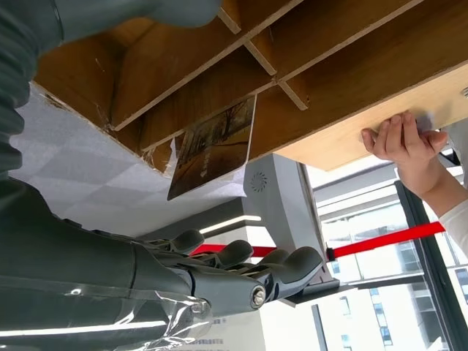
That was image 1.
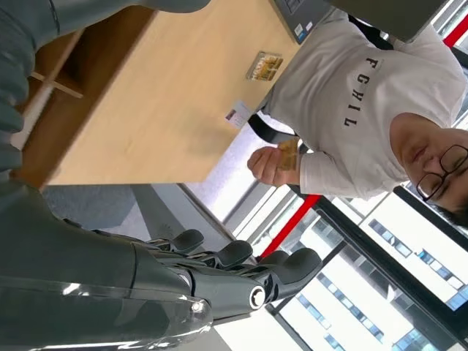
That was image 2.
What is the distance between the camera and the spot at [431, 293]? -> Around 325.1 cm
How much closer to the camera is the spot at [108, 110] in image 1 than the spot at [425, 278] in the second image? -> 321.4 cm
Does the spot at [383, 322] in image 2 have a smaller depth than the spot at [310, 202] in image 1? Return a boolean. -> False
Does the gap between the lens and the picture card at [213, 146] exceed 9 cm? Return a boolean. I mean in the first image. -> True
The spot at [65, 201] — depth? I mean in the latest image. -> Around 168.0 cm
